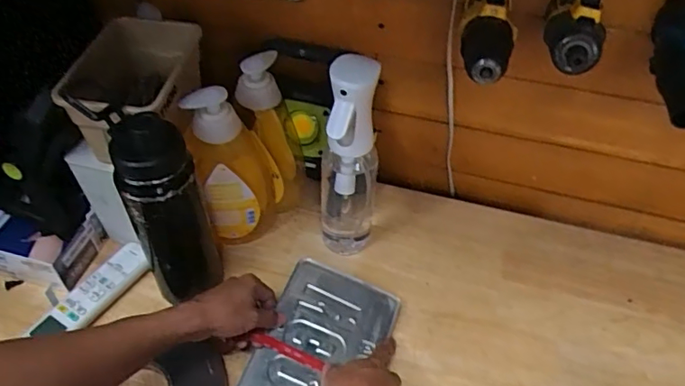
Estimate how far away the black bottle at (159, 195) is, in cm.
58.3
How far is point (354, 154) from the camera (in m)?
0.621
